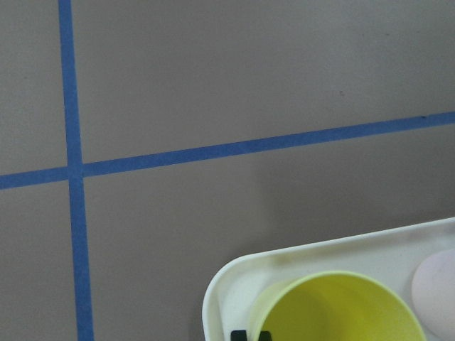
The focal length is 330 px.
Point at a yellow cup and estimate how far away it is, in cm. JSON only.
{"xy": [340, 305], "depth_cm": 20.4}
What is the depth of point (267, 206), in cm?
23.3
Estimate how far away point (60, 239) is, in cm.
22.0
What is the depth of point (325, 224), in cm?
23.2
